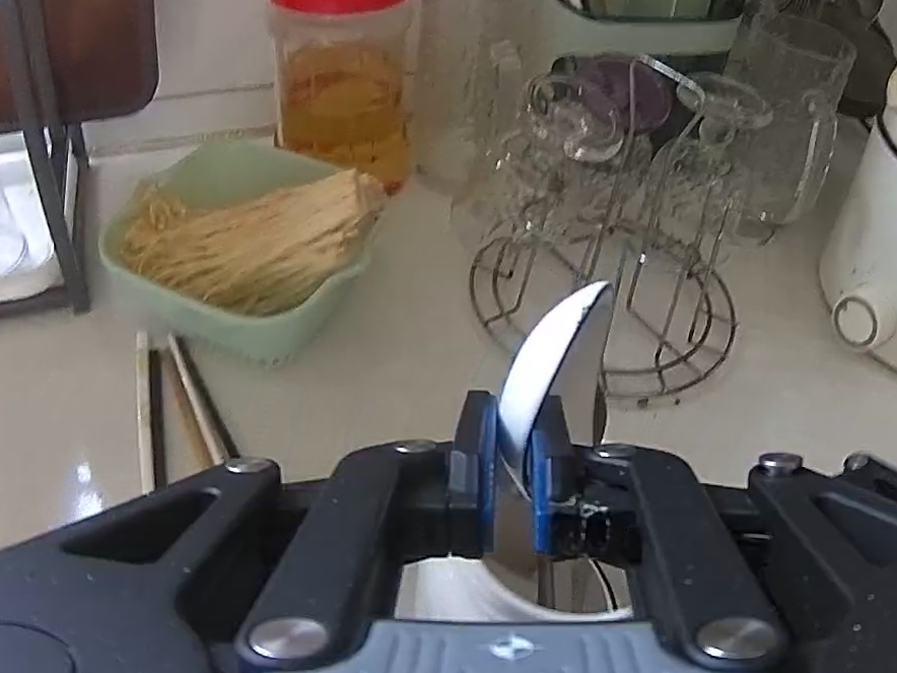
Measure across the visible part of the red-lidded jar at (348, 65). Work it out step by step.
Actual size ≈ 8.4 cm
Endpoints: (276, 64), (404, 66)
Size in the image = √((404 − 276)² + (66 − 64)²) = 128 px
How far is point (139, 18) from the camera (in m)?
0.412
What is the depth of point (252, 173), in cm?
45.3
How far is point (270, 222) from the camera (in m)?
0.385
